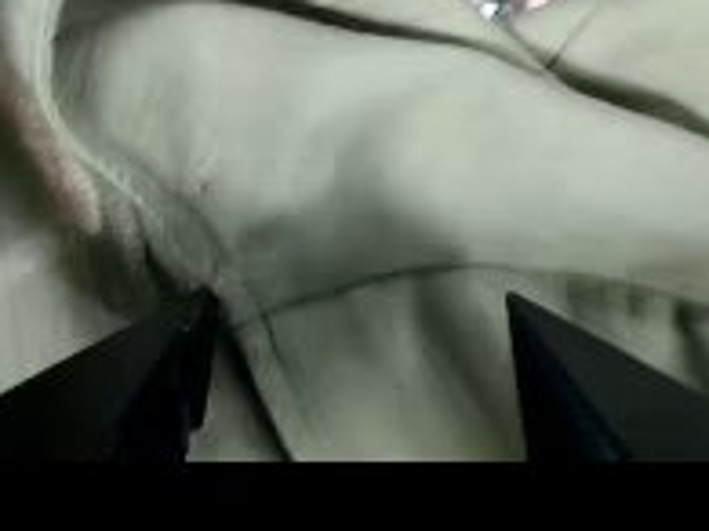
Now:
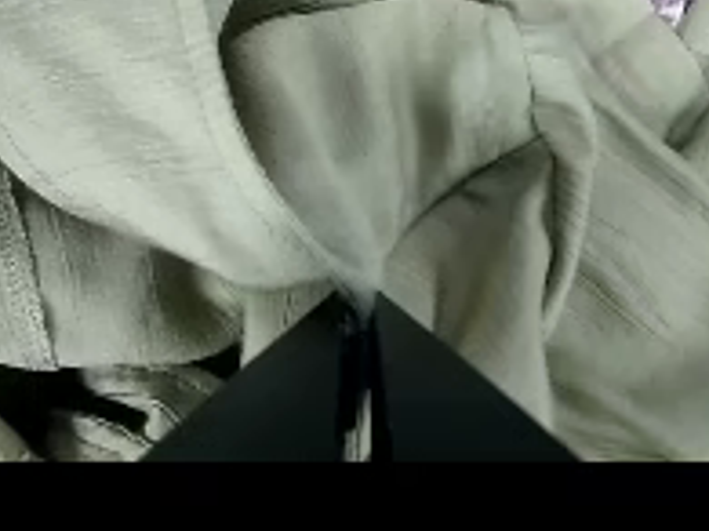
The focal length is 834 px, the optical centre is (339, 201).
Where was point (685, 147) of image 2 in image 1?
out of view
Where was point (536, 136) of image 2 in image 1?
out of view
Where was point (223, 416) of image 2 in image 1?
on the gripper
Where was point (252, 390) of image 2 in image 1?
on the gripper
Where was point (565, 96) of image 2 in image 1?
out of view
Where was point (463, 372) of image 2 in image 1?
on the gripper
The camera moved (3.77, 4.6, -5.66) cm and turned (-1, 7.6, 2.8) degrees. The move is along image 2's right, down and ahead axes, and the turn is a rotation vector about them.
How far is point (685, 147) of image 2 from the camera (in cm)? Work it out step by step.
Match in image 1: out of view, so can't triangulate
Depth ≈ 27.7 cm
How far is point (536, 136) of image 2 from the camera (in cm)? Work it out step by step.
Match in image 1: out of view, so can't triangulate
Depth ≈ 26.1 cm
